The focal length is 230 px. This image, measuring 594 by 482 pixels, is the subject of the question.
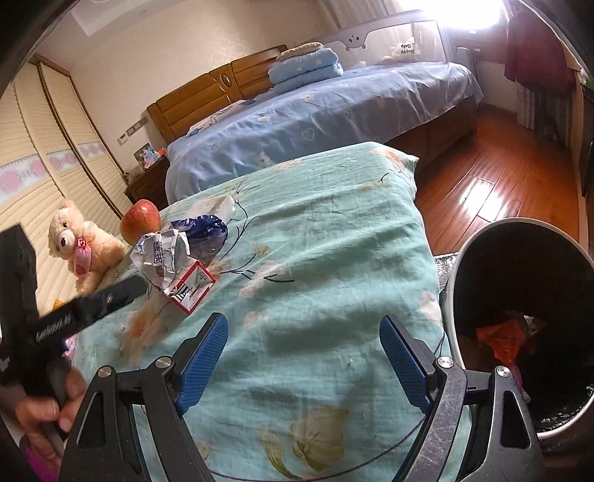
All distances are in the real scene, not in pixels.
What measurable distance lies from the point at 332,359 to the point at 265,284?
0.276ft

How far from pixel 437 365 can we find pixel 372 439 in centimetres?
5.5

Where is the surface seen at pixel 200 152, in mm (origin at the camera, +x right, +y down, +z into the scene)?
(-256, -257, 497)

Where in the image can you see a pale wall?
(178, 48)

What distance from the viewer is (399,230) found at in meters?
0.17

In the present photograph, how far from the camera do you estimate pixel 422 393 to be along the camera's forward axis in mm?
63

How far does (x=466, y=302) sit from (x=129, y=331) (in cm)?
37.2

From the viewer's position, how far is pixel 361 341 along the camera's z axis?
0.413 ft

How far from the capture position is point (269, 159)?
1.676 feet

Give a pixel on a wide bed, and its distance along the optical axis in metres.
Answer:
[334, 111], 0.540 metres

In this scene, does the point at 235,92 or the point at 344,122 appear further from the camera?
the point at 235,92

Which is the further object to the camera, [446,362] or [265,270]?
[265,270]

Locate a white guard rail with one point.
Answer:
[390,35]

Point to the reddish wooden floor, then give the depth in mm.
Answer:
(493, 193), 724 mm

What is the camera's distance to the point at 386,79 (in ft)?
1.99

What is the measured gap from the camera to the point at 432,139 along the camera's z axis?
0.83 metres

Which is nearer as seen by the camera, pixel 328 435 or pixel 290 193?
pixel 328 435

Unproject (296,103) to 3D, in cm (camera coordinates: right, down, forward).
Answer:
(-1.6, -42.3, 53.9)

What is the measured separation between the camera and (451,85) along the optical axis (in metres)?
0.71

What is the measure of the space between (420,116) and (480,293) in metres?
0.83

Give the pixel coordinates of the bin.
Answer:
[520,322]

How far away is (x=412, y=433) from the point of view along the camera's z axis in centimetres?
7.7
